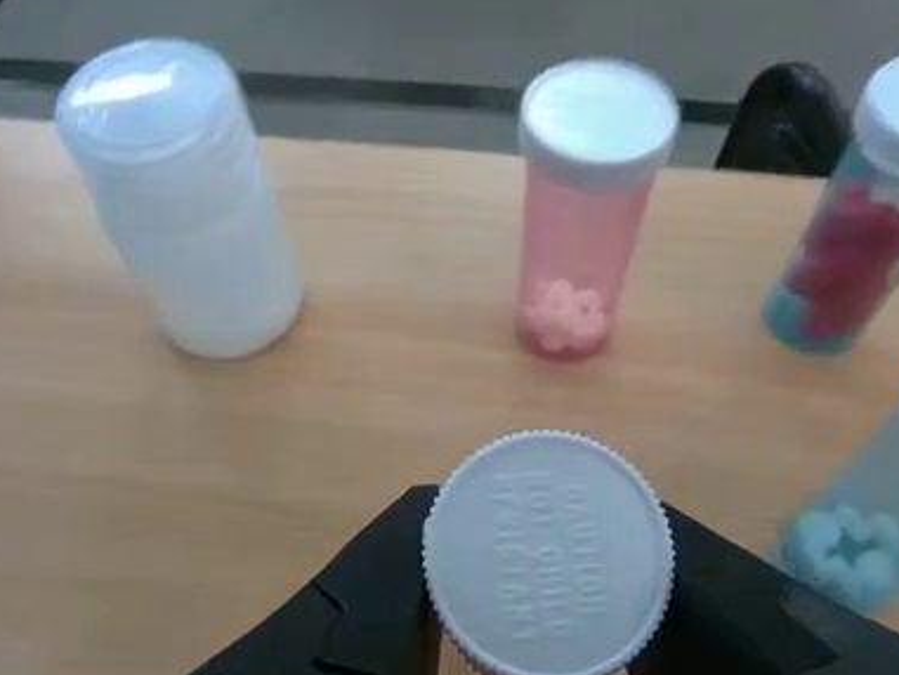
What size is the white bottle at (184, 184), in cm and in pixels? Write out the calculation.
True size ≈ 6.6 cm
Edges: (118, 47), (263, 347)
Size in pixels = √((263 − 118)² + (347 − 47)²) = 333 px
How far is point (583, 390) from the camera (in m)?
0.174
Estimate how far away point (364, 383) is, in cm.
17.5
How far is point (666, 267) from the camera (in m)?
0.191
